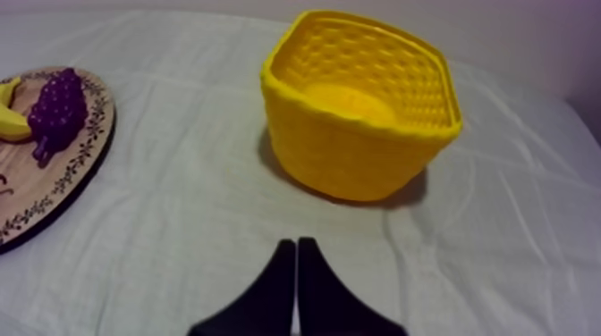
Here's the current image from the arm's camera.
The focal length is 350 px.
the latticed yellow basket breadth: 162mm.
